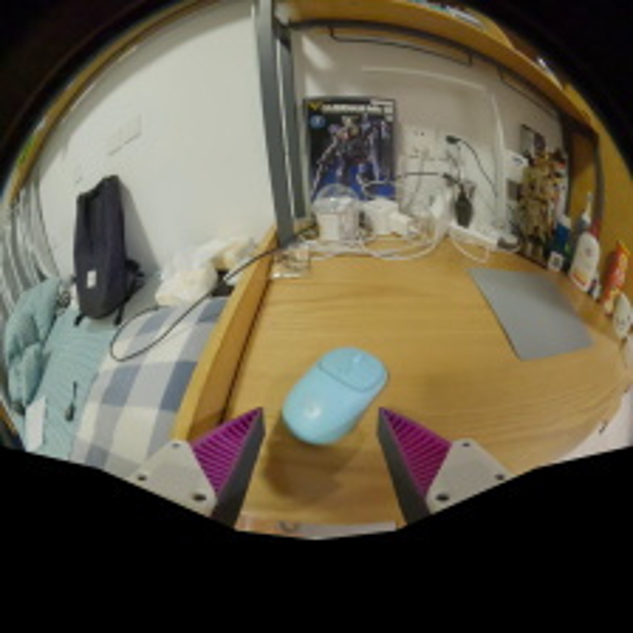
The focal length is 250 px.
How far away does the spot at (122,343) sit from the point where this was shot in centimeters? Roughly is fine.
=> Maybe 38 centimetres.
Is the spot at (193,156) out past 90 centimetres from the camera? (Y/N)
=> N.
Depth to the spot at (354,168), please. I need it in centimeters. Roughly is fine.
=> The depth is 46 centimetres.
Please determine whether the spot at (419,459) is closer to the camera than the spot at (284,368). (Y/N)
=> Y.
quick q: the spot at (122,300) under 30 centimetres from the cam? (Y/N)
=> N.
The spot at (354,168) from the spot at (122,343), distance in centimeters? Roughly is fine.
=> My estimate is 61 centimetres.
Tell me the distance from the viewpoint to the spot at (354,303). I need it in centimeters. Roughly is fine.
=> The spot at (354,303) sits about 33 centimetres away.
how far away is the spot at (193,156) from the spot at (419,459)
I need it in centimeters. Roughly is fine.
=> Estimated: 77 centimetres.
